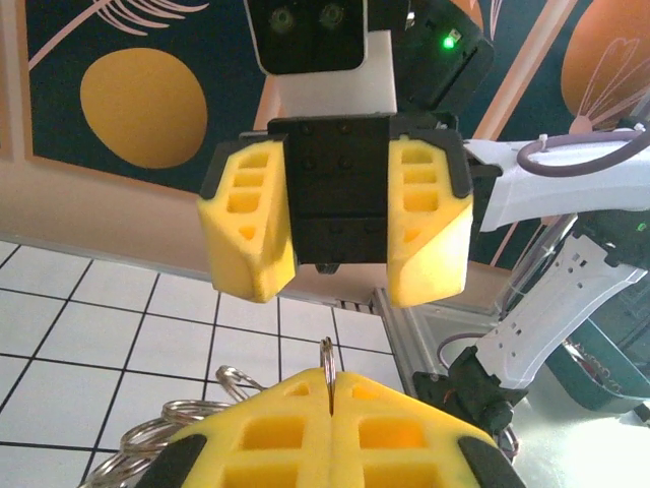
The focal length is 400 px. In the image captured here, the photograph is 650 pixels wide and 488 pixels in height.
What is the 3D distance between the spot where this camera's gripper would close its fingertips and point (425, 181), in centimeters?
7.7

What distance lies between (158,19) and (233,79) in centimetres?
11.7

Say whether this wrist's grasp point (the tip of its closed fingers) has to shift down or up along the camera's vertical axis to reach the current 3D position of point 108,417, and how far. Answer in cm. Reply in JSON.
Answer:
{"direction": "down", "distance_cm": 15.5}

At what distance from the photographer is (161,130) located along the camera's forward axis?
1.996 feet

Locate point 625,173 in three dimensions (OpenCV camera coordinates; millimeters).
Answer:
(238, -57, 313)

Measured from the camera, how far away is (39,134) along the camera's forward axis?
0.59 m

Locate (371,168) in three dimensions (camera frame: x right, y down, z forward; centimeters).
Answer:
(2.1, -3.4, 17.3)

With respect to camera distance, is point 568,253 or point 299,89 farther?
point 568,253

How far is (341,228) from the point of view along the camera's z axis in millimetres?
185

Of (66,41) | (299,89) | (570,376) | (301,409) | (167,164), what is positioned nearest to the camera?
(301,409)

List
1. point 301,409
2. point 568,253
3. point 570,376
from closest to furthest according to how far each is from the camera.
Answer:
point 301,409, point 568,253, point 570,376

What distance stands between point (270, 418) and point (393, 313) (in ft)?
2.38

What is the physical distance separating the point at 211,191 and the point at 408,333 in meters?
0.66

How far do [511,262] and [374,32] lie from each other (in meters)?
0.79

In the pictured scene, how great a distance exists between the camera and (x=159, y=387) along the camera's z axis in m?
0.49

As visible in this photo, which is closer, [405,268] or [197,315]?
[405,268]

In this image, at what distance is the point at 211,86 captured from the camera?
58.2 centimetres

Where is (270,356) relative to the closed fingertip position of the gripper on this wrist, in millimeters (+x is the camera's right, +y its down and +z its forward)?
(-78, 127, 495)

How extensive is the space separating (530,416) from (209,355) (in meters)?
0.54

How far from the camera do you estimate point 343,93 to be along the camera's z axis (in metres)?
0.17

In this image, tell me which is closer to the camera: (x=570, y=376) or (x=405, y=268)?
(x=405, y=268)

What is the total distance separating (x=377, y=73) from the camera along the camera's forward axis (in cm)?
16.3

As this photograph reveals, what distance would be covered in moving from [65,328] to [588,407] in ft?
2.83

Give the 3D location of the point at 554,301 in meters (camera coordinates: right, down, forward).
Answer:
(0.256, 0.061, 0.441)

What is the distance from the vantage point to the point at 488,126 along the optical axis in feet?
2.18

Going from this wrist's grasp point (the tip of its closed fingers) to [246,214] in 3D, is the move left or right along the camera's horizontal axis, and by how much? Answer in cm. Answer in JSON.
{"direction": "left", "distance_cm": 2.5}

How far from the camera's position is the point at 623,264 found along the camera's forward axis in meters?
0.39
